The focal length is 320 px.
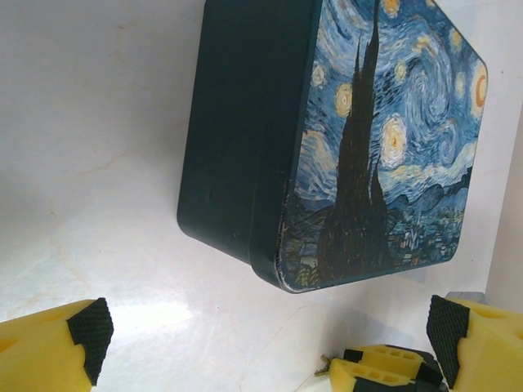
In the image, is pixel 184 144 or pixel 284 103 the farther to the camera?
pixel 184 144

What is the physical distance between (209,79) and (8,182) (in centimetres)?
8.6

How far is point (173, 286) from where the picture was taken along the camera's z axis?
0.161 metres

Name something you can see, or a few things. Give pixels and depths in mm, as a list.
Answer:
- painted tin (384, 138): 132 mm

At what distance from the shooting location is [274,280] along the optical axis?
0.348 feet

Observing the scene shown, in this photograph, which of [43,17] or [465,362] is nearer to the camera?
[465,362]

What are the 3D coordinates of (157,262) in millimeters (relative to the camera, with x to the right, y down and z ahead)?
(-50, 32, 154)

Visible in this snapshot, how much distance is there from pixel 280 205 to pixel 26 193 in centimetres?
9.3

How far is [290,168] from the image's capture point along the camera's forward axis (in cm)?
9.9

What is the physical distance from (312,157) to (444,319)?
0.059 metres

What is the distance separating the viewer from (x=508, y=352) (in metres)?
0.064

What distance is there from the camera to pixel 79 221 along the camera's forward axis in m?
0.129

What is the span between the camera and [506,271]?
1.969ft

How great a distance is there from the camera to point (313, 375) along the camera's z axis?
25.5 cm

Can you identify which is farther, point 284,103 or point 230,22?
point 230,22

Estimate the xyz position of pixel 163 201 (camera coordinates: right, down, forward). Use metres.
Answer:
(-0.046, 0.003, 0.152)

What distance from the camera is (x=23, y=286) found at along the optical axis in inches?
4.70
